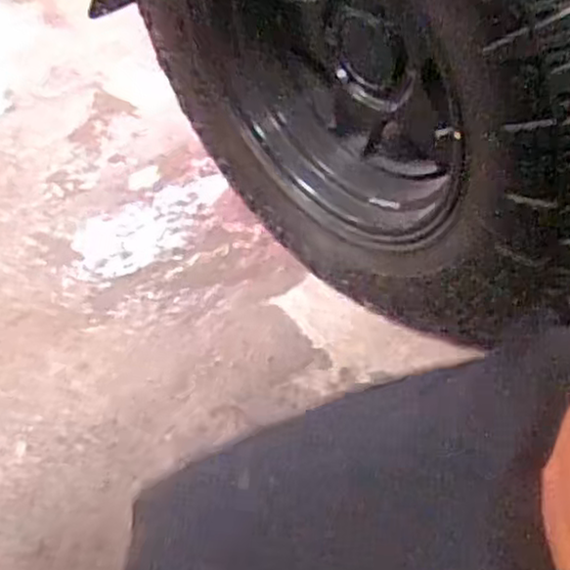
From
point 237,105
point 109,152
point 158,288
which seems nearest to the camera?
point 237,105

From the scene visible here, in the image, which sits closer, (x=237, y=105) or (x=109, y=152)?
(x=237, y=105)

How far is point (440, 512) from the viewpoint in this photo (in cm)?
44.5

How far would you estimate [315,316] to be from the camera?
1.106 m

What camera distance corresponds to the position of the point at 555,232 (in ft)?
2.213

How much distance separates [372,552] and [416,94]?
22.87 inches

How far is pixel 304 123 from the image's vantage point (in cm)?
103.6

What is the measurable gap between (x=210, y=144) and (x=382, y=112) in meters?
0.277

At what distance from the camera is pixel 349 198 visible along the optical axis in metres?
1.024

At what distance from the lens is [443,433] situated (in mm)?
461

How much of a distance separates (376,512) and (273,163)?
27.23 inches

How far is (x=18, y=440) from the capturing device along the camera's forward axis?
1.051 m

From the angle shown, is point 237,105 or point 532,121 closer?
point 532,121

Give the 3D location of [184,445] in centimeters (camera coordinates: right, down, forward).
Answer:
(-12.1, 20.1, 98.5)

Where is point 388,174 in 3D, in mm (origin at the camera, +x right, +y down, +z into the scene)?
(145, -154, 994)

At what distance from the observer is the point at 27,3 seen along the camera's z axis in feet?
7.843

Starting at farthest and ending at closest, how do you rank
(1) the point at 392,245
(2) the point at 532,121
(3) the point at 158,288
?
1. (3) the point at 158,288
2. (1) the point at 392,245
3. (2) the point at 532,121

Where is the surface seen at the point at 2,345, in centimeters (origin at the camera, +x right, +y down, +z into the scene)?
(-41.4, 8.6, 119.7)

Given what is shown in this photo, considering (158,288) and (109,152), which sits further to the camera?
(109,152)

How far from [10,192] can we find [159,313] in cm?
57.2

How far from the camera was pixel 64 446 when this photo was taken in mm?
1023

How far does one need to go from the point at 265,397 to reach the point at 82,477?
23.9 cm

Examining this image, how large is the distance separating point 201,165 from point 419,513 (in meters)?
1.101
